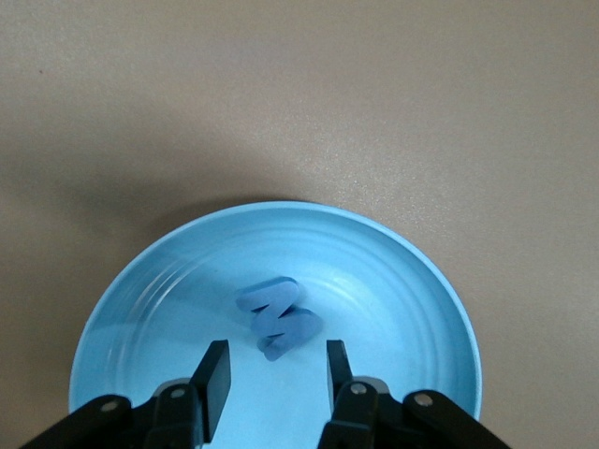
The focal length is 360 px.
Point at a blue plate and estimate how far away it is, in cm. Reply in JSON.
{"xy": [381, 298], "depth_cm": 18.7}
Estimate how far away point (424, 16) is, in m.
0.180
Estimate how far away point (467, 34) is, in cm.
18.3
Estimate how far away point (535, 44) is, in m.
0.186
